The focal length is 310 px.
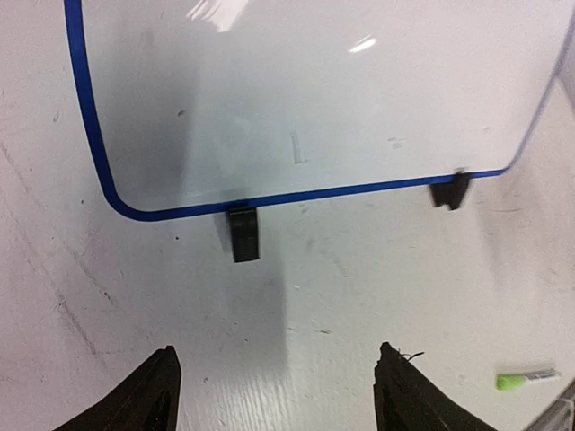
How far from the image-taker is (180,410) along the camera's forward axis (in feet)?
0.461

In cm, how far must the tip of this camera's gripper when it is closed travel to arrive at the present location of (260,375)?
7.8

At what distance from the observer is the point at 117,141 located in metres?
0.107

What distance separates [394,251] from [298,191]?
0.089 meters

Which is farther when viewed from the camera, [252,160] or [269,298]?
[269,298]

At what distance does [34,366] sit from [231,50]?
0.645 ft

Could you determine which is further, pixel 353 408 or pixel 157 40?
pixel 353 408

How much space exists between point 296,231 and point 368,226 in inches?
1.99

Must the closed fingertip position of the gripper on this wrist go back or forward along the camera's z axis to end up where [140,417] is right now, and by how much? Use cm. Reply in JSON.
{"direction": "back", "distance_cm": 2.6}

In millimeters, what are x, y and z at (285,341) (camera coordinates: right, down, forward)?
(3, 76, 166)

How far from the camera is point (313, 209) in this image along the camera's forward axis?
7.47 inches

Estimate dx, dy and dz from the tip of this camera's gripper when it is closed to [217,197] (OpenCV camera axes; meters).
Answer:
(-0.030, -0.057, 0.050)

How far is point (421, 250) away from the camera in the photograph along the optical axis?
20.4 cm

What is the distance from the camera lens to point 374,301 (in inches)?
7.32

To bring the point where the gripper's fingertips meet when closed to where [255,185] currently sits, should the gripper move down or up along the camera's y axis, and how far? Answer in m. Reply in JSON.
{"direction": "up", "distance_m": 0.064}

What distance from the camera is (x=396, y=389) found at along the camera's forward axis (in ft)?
0.256

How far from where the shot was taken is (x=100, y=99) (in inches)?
3.67

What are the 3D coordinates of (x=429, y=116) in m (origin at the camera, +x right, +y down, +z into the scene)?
(0.080, -0.050, 0.146)

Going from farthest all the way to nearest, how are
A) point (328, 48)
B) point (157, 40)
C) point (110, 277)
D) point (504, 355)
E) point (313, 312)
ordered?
point (504, 355) → point (313, 312) → point (110, 277) → point (328, 48) → point (157, 40)

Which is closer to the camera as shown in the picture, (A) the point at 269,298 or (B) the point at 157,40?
(B) the point at 157,40

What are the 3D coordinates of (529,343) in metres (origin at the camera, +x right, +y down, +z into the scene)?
(0.256, 0.137, 0.219)

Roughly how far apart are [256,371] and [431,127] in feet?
0.555

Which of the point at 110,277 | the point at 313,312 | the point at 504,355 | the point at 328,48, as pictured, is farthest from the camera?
the point at 504,355

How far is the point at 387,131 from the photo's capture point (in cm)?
14.6

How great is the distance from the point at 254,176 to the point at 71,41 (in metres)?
0.097

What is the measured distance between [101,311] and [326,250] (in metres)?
0.138

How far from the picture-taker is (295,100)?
0.120m
